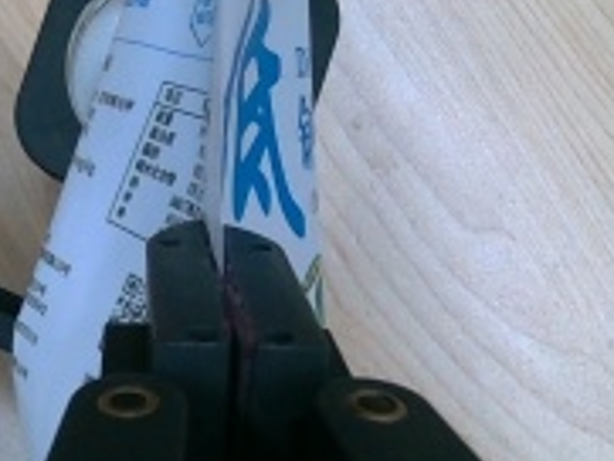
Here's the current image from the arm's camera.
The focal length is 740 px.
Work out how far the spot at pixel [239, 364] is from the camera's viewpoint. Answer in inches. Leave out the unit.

3.2

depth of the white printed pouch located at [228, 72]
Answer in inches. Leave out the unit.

4.6

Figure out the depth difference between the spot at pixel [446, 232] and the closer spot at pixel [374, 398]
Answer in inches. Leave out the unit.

8.1

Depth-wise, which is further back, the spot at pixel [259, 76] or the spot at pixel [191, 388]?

spot at pixel [259, 76]

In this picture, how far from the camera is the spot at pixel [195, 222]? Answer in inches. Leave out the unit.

4.8

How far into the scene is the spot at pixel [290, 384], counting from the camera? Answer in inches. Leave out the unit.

3.1

